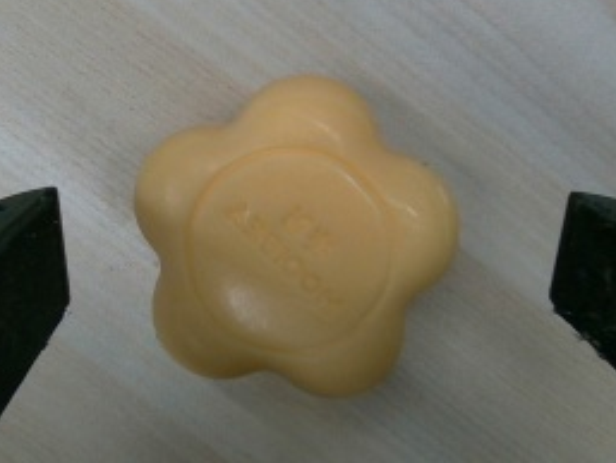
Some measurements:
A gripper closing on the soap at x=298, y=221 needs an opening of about 6.1 centimeters.
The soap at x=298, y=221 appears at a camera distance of 9.6 centimeters.
